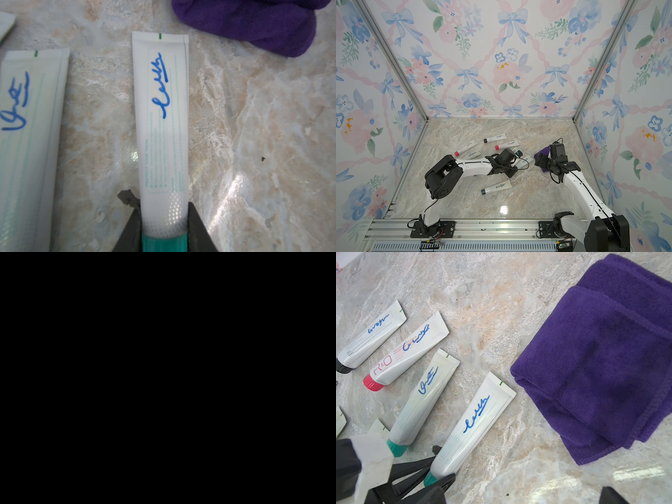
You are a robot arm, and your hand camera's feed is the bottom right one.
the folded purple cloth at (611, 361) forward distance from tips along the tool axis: 11.3 centimeters
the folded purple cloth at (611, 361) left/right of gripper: right
